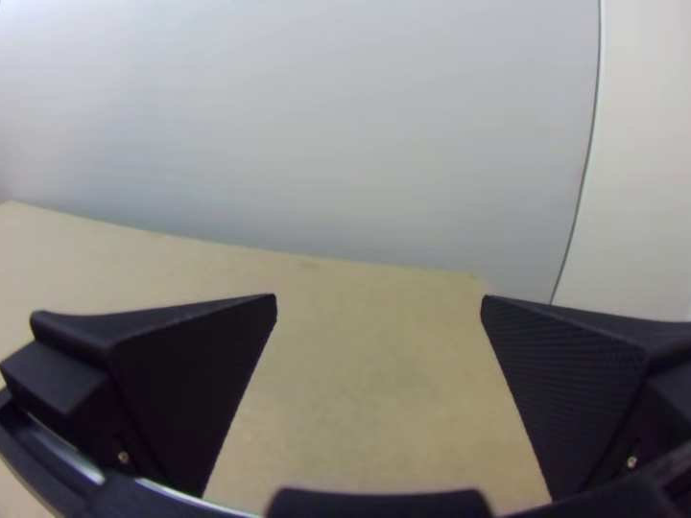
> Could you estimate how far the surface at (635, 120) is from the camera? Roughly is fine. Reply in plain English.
Looking through the camera, the surface at (635, 120) is about 53 cm away.
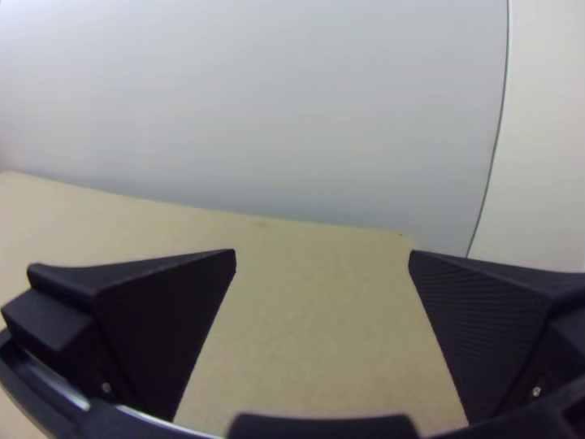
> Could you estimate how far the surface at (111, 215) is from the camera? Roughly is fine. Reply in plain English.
Looking through the camera, the surface at (111, 215) is about 46 cm away.
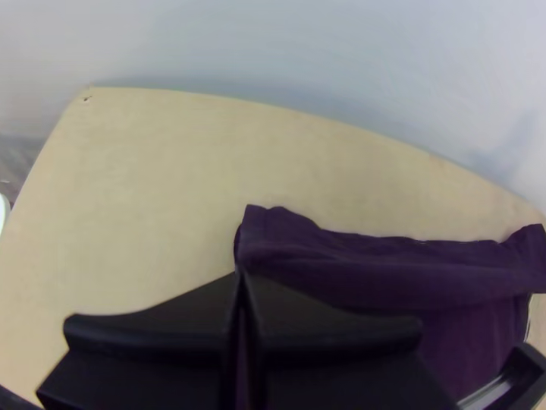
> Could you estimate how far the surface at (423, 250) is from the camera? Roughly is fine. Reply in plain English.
Looking through the camera, the surface at (423, 250) is about 29 cm away.
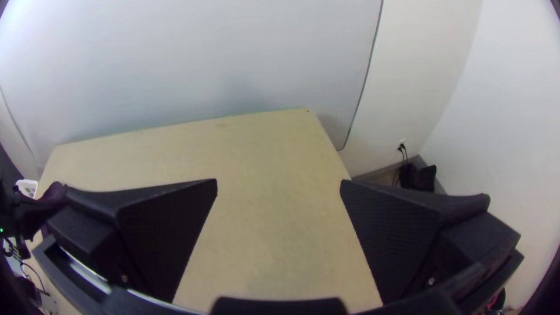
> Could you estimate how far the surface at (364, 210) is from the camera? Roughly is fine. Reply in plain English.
Looking through the camera, the surface at (364, 210) is about 8 cm away.
